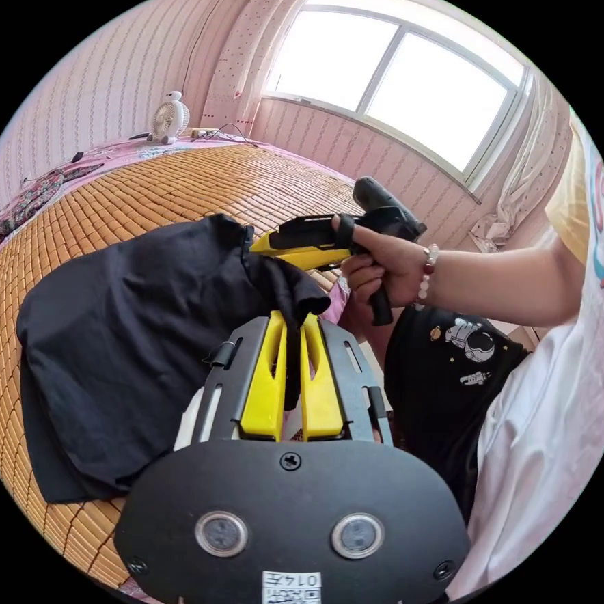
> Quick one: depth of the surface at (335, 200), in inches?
The depth is 25.1 inches.
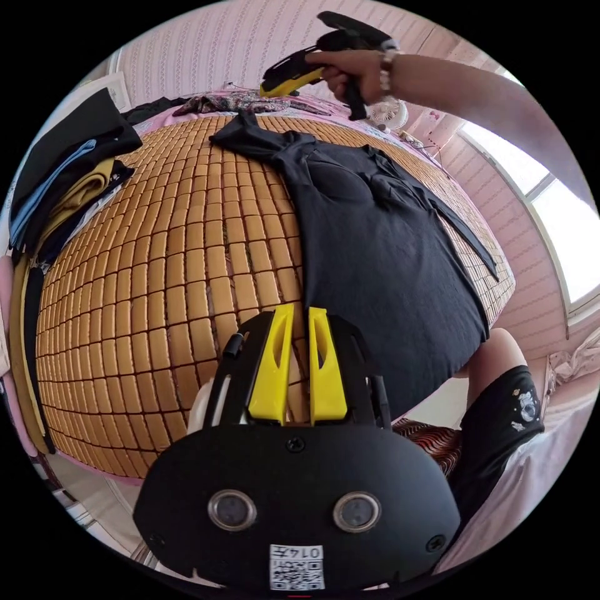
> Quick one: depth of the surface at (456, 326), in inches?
The depth is 10.2 inches.
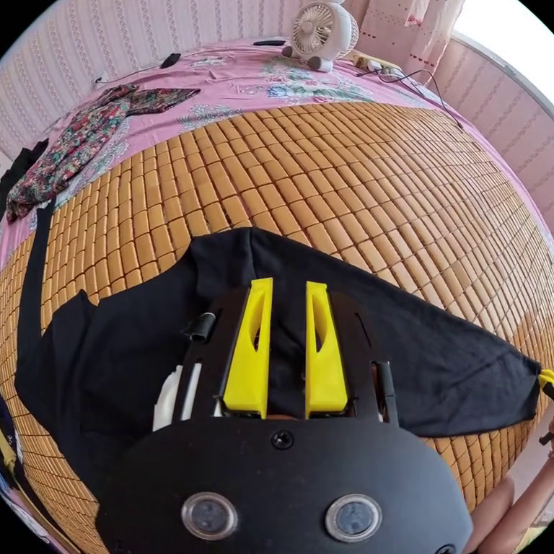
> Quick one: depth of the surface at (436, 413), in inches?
The depth is 6.2 inches.
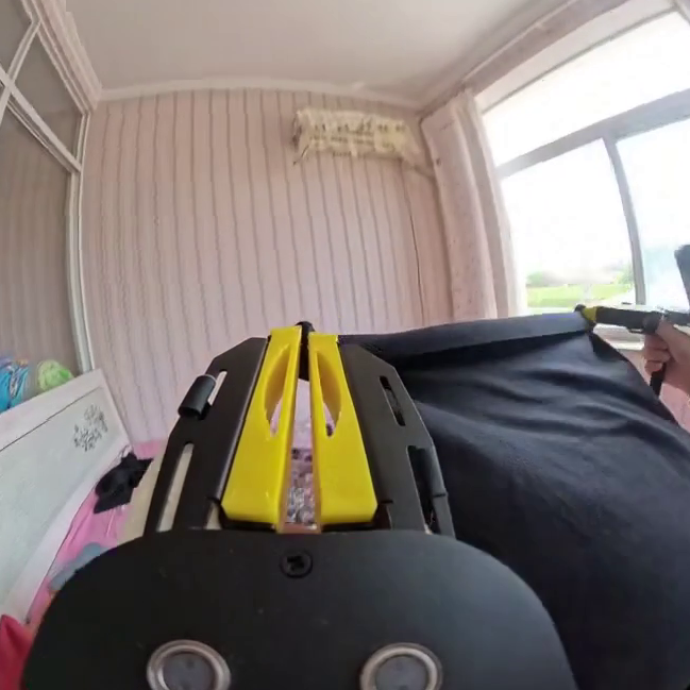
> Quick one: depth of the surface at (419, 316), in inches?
The depth is 102.6 inches.
